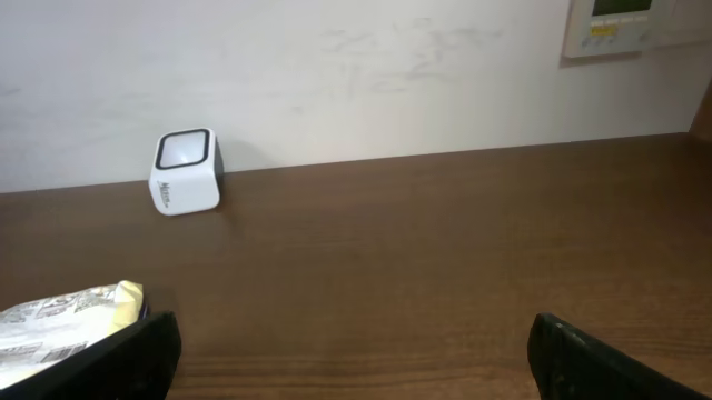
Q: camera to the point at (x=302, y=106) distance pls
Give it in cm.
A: 59.2 cm
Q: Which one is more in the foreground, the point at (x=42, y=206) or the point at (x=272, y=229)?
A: The point at (x=272, y=229)
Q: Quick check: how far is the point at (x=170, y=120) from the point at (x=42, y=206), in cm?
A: 25.6 cm
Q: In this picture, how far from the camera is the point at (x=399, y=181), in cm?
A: 55.1 cm
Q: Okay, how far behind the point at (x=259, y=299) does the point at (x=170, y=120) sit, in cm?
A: 24.6 cm
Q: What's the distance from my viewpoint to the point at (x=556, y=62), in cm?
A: 56.3 cm
